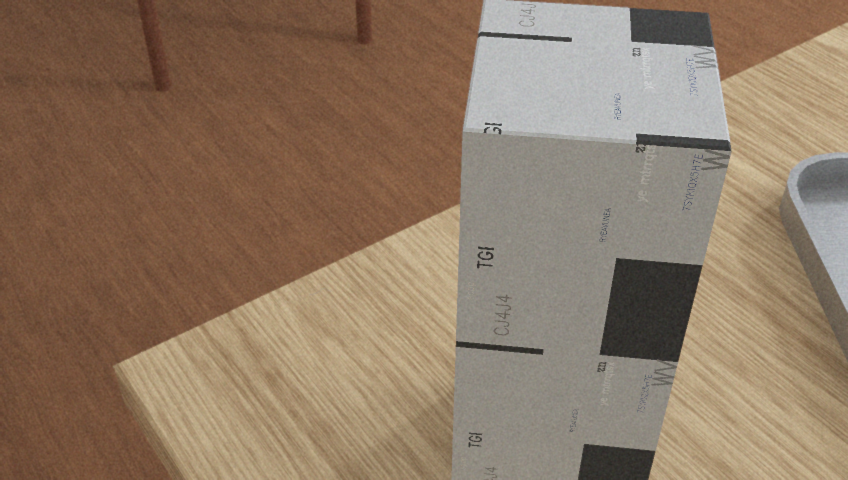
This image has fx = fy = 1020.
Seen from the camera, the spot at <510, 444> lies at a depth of thirty-six centimetres.
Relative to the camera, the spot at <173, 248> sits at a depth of one hundred forty-eight centimetres.
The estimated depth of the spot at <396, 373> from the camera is forty-six centimetres.
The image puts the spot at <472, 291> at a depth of thirty-one centimetres.
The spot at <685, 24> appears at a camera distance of thirty-one centimetres.
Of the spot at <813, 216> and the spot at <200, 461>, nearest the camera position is the spot at <200, 461>.
